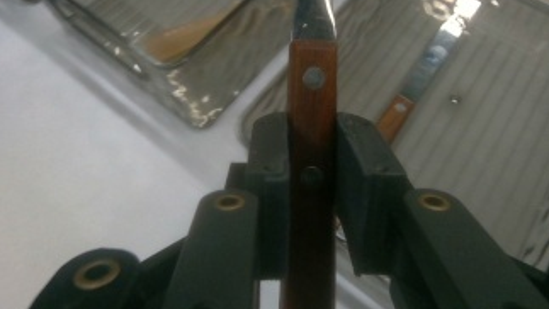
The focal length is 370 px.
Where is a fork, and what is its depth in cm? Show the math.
Pixel: (310, 95)
Endpoints: (287, 116), (335, 117)
Apparent size = √((335 − 287)² + (117 − 116)²) = 48 px
Actual size ≈ 1.1 cm
Distance from the camera = focal length × actual size ÷ apparent size = 370 × 1.1 ÷ 48 = 8.5 cm
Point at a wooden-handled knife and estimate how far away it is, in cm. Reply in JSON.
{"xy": [422, 82], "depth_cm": 25.8}
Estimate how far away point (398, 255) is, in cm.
6.8
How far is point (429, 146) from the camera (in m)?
0.237
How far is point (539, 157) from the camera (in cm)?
23.2
